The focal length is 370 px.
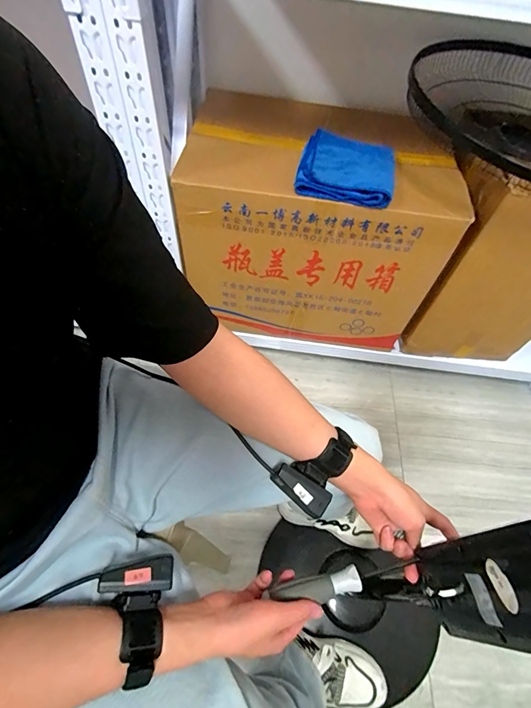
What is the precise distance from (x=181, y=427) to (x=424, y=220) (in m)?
0.58

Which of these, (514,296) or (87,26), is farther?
(514,296)

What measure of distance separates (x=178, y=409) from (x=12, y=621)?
24.1cm

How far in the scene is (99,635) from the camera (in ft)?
1.05

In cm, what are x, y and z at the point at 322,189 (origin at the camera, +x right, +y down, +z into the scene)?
(10.7, -30.6, 68.4)

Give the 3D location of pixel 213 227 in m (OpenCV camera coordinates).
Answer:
(-0.111, -0.270, 0.783)

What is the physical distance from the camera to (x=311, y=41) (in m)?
0.84

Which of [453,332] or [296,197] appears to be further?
[453,332]

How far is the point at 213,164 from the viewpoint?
74.1cm

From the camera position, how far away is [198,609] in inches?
14.55

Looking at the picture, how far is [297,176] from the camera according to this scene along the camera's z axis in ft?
2.30

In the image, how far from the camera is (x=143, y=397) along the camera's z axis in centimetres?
46.0

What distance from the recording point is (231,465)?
0.47 meters

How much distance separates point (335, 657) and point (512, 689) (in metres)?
0.46

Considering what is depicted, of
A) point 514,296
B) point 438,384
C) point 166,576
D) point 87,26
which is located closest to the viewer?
point 166,576

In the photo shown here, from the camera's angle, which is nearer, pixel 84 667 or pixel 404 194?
pixel 84 667

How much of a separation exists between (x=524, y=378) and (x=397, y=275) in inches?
23.98

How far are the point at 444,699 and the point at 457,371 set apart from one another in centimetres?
80.1

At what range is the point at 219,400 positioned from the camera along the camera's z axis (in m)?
0.38

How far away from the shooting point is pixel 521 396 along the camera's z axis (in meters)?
1.20

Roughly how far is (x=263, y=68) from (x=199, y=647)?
44.63 inches

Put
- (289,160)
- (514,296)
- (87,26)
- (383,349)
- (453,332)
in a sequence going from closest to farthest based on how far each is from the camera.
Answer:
(87,26)
(289,160)
(514,296)
(453,332)
(383,349)

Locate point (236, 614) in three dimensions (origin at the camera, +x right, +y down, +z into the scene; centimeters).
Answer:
(-2.9, 26.0, 36.6)
